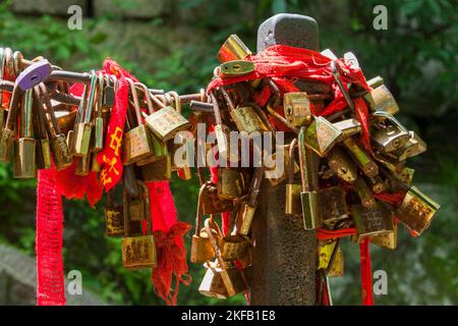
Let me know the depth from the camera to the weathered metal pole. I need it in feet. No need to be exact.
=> Somewhere near 5 feet.
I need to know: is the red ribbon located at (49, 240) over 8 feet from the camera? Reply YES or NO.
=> NO
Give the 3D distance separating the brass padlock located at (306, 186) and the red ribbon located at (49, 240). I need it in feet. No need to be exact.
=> 1 foot or so.
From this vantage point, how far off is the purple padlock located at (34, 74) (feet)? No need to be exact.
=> The purple padlock located at (34, 74) sits about 4 feet away.
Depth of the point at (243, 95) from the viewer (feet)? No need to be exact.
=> Approximately 5 feet.
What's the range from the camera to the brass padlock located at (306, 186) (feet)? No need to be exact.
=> Looks like 5 feet.
